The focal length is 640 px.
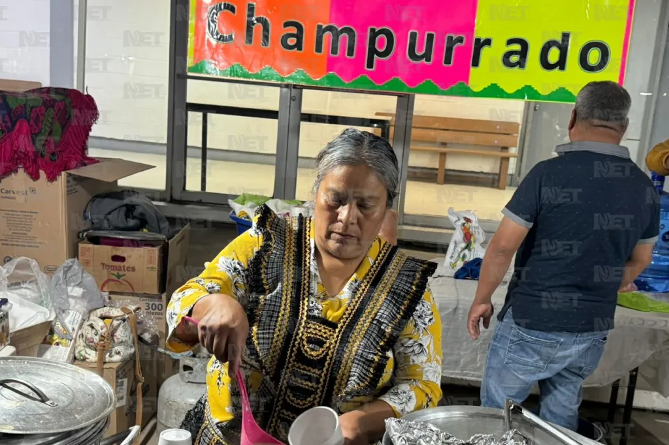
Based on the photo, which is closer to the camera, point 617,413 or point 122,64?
point 617,413

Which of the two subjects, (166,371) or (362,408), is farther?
(166,371)

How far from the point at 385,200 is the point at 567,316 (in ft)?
3.97

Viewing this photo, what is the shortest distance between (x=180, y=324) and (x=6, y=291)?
1.47 m

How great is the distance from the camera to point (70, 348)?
2.58 meters

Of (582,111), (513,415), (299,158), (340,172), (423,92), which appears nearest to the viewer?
(513,415)

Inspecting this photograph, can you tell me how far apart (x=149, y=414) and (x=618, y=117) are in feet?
8.14

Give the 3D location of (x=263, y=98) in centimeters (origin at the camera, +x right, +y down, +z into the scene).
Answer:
(-53, -92, 477)

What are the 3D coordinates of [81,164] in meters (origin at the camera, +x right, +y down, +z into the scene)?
(-1.29, -0.29, 3.24)

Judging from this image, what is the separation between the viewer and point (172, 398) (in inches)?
110

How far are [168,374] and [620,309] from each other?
224 cm

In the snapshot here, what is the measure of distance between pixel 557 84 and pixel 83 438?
3537 mm

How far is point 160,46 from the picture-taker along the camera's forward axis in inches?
200

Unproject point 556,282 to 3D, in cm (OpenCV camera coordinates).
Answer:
(80, 22, 231)

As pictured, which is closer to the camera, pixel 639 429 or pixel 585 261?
pixel 585 261

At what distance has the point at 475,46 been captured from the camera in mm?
3861

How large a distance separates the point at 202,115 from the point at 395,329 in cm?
384

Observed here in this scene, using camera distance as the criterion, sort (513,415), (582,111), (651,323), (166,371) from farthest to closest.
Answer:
(166,371)
(651,323)
(582,111)
(513,415)

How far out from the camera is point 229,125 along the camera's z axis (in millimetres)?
4988

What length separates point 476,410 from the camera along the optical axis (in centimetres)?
120

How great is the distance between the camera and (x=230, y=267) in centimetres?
143

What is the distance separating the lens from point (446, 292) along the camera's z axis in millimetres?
2984

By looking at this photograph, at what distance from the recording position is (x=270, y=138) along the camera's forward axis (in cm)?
486
